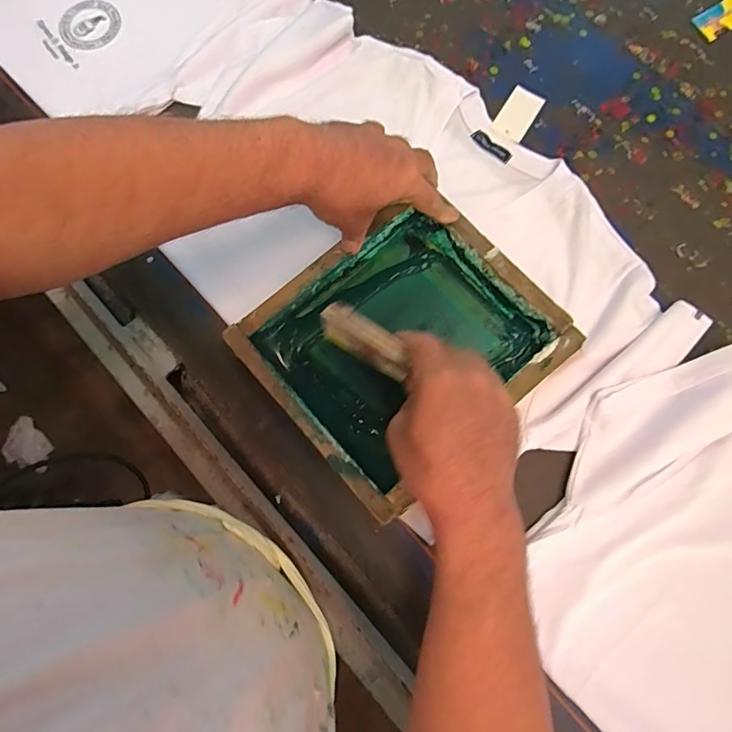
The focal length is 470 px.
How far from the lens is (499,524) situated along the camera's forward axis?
11.77 inches

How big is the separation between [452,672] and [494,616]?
1.71 inches

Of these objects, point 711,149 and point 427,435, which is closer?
point 427,435

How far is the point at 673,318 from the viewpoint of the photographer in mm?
479

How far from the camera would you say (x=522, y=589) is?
29.6cm

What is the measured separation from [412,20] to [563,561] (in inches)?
25.09

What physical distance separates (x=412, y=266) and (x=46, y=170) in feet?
1.113

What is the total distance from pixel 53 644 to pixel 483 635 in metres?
0.225

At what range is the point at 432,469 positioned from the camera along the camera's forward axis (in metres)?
0.309

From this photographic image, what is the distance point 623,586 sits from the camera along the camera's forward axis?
43.3cm

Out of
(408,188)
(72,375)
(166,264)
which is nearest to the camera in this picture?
(408,188)

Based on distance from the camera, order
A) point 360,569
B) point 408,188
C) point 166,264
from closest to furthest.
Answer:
point 408,188 → point 360,569 → point 166,264

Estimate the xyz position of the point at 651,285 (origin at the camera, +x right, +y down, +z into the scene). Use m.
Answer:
(0.299, -0.085, 0.497)

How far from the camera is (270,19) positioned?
562mm

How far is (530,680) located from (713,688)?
252 millimetres

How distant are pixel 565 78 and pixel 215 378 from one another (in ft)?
1.767

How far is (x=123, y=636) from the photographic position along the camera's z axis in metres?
0.251

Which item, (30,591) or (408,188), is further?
(408,188)

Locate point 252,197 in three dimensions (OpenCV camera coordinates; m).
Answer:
(-0.080, -0.120, 0.337)

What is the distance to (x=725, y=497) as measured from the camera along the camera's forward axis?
1.466 ft

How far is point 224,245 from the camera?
504mm

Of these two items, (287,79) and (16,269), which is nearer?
(16,269)

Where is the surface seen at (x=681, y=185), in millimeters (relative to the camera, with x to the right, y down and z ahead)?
(354, -202, 531)
